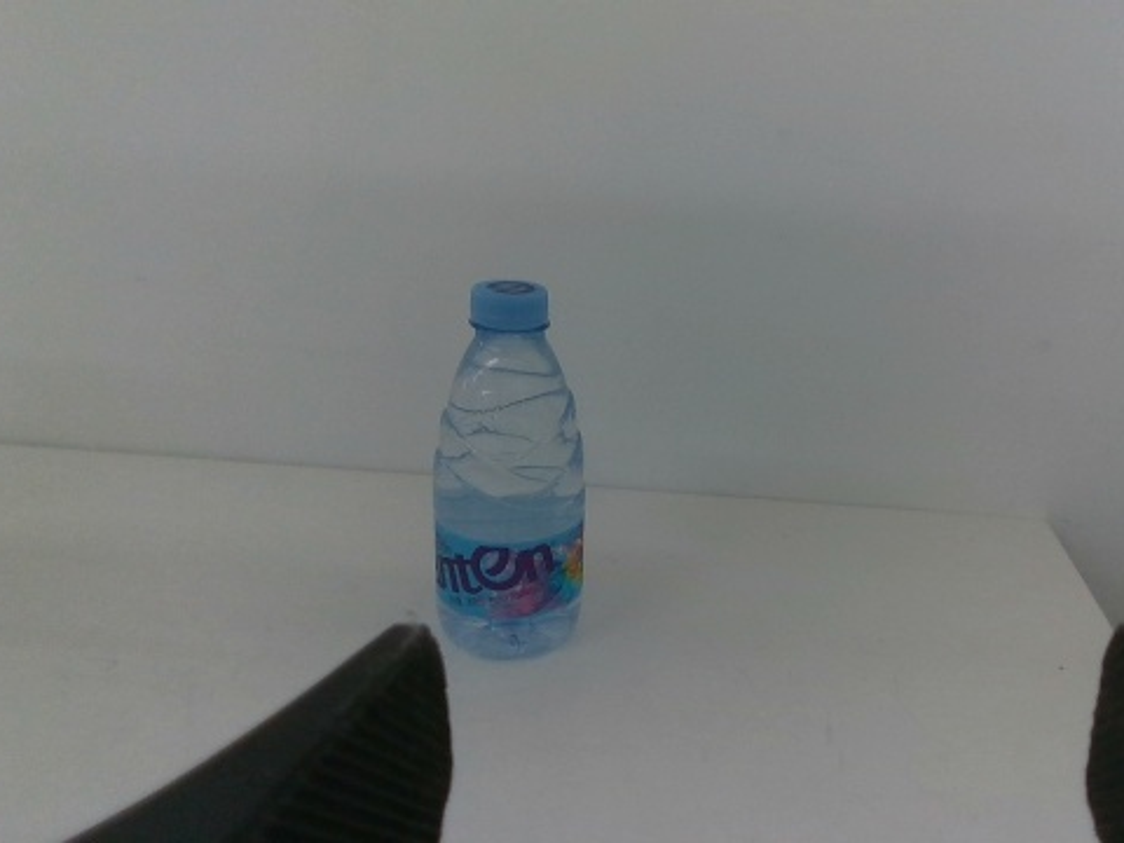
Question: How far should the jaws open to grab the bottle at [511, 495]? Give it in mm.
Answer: ~63 millimetres

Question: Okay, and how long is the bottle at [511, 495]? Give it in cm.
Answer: ~16 centimetres

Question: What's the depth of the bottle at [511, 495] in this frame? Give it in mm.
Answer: ~447 millimetres

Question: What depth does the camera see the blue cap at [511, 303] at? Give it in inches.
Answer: ~17 inches

